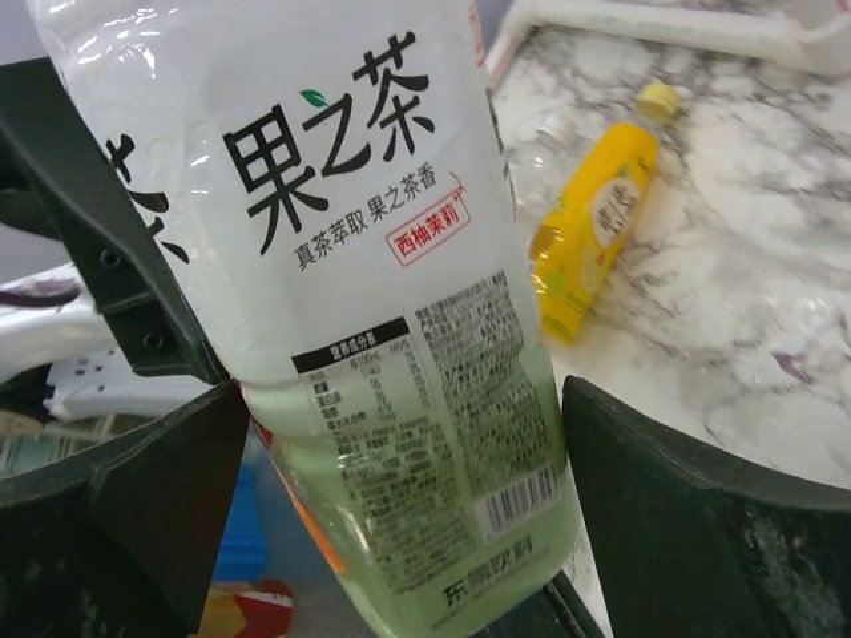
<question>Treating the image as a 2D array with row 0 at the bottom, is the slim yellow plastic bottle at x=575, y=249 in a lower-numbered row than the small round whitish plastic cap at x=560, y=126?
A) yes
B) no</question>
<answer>A</answer>
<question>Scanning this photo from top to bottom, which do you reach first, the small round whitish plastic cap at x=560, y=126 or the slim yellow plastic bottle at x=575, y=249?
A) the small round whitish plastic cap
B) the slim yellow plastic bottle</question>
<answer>A</answer>
